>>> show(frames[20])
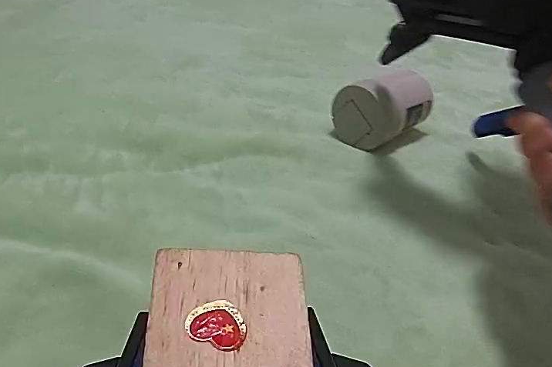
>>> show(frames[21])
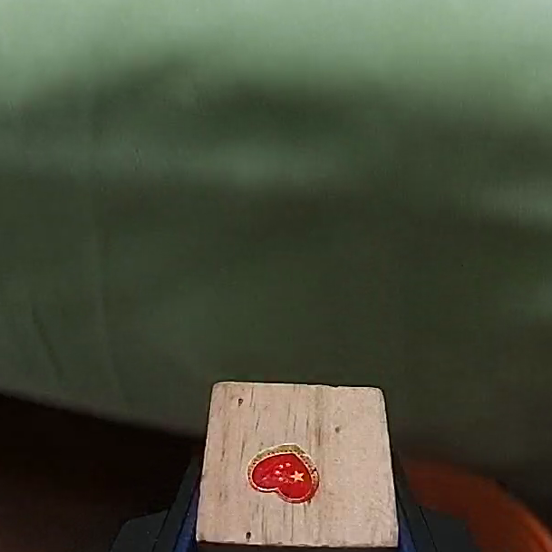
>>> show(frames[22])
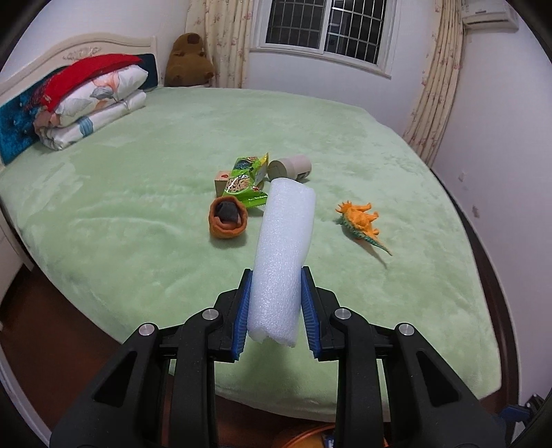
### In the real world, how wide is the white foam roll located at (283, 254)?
2.9 centimeters

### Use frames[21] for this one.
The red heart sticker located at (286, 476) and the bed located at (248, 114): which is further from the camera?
The bed is more distant.

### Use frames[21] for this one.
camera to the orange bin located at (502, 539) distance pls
It's roughly 34.1 centimeters from the lens.

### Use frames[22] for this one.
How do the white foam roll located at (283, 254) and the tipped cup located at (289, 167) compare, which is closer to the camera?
That's the white foam roll.

